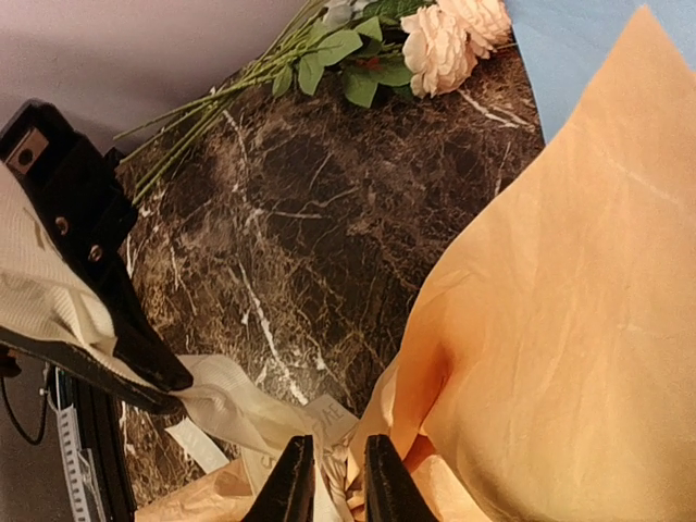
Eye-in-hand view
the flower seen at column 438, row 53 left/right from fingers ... Right 72 millimetres.
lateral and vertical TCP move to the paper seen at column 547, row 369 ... Right 42 millimetres and up 39 millimetres.
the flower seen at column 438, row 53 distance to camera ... 237 millimetres.
